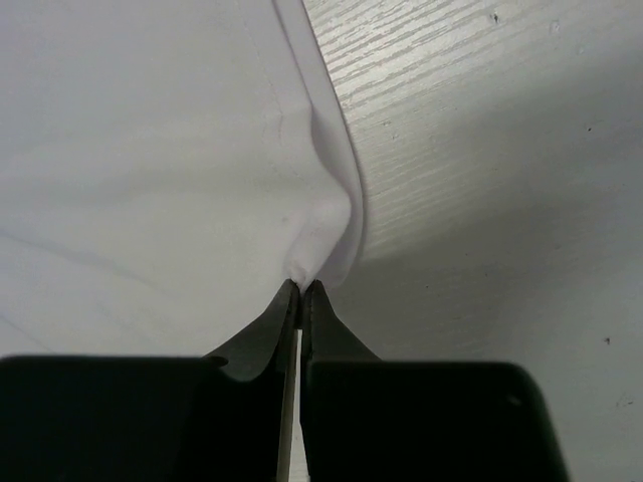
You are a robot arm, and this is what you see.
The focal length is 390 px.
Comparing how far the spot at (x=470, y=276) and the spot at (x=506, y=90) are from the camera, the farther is the spot at (x=470, y=276).
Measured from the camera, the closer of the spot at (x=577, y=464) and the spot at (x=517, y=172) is the spot at (x=517, y=172).
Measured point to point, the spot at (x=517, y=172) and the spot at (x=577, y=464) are 5 in apart.
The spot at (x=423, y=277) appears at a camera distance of 6 in.
